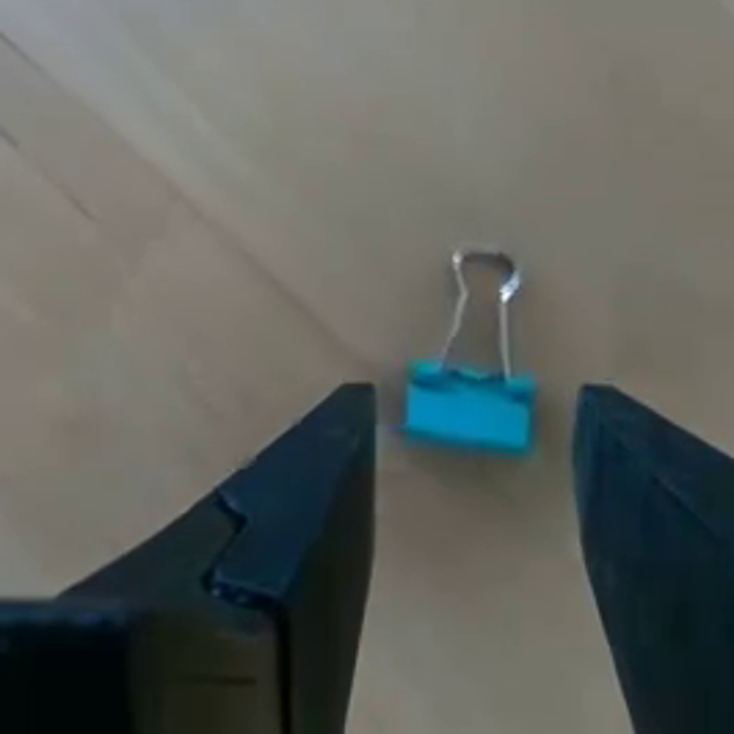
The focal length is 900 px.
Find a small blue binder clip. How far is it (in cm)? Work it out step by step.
Pixel: (473, 407)
Opposite edges: (466, 446), (480, 248)
Span in pixels = sqrt((480 - 466)^2 + (446 - 248)^2) = 198 px
Actual span ≈ 2.7 cm
Distance = focal length * actual span / span in pixels = 900 * 2.7 / 198 = 12.3 cm
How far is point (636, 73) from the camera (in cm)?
12.1
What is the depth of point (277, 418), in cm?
12.3
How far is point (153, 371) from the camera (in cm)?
12.3
